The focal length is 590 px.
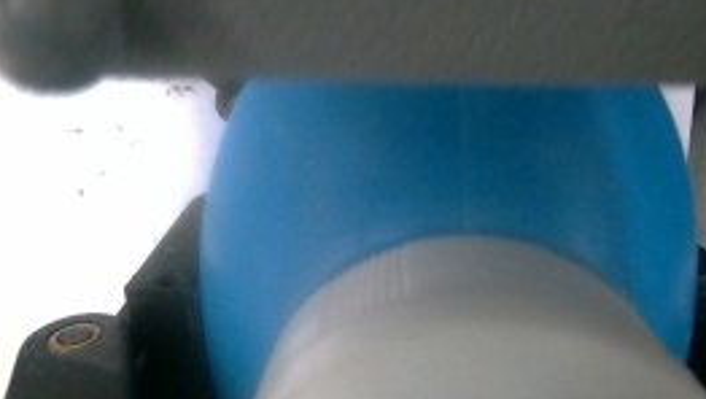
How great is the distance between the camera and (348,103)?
8.1cm

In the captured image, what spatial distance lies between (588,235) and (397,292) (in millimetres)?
30

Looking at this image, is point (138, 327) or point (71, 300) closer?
point (138, 327)

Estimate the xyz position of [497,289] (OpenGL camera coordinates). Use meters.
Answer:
(0.016, -0.010, -0.063)

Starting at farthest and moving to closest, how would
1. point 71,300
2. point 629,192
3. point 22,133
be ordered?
point 71,300 > point 22,133 > point 629,192

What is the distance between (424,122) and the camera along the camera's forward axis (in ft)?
0.257

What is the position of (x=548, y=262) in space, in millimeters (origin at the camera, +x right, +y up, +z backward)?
(24, -8, -71)

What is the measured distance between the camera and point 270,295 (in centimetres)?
8.2

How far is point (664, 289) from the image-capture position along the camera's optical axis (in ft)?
0.272

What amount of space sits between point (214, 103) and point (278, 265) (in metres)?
0.208

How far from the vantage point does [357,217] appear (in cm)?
7.9

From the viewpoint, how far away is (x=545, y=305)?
0.200 feet

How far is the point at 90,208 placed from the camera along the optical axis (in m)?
0.298

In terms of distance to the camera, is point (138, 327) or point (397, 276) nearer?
point (397, 276)

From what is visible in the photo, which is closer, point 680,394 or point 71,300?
point 680,394

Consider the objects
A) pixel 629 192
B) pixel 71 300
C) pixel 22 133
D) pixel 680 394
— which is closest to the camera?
pixel 680 394

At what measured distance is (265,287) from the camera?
0.083 metres

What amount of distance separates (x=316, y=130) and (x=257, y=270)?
0.022 m

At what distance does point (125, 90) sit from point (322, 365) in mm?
250

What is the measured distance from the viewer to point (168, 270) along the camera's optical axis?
9.3 cm

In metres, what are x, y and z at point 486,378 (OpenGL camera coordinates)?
(0.012, -0.017, -0.054)

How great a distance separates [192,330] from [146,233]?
0.225 meters
